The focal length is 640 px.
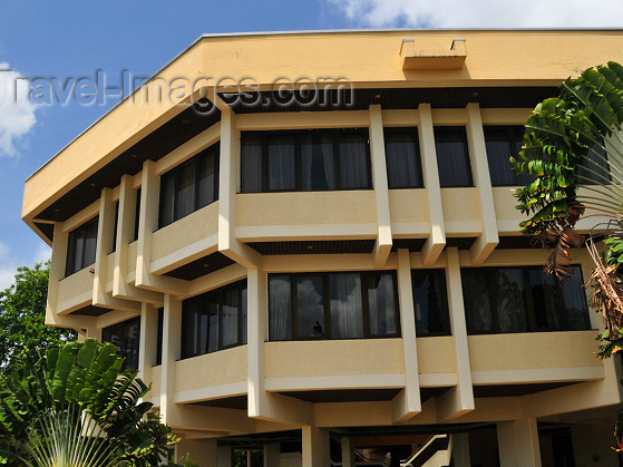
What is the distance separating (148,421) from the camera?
13.9m

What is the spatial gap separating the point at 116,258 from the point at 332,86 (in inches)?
306

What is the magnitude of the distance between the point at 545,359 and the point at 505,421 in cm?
341

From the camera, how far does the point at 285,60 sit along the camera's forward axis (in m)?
15.5

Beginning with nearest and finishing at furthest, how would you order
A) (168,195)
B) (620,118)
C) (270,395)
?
1. (620,118)
2. (270,395)
3. (168,195)

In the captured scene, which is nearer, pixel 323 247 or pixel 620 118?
pixel 620 118

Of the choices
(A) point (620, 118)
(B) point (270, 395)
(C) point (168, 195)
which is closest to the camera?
(A) point (620, 118)

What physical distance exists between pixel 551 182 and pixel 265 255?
23.5ft

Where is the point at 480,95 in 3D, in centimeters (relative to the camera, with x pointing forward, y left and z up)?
(1577, -414, 338)

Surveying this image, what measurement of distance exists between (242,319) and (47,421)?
5135 millimetres

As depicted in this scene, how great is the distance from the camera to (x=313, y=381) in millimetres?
14886

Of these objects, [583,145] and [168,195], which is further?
[168,195]

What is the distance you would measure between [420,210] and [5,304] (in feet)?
95.3

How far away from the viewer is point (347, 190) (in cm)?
1568

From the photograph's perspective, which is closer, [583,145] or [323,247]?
[583,145]

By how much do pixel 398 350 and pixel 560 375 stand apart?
376 cm

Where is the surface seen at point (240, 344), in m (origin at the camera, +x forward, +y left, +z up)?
(16.07, 1.78, -2.79)

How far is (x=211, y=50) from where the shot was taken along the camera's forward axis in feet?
51.1

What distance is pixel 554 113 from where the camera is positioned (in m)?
11.8

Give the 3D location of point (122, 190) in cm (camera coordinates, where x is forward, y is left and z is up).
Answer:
(1909, 561, 128)

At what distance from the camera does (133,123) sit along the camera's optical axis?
55.4 feet

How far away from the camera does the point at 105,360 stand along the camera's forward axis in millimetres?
13470

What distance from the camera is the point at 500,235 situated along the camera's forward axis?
15.5 m
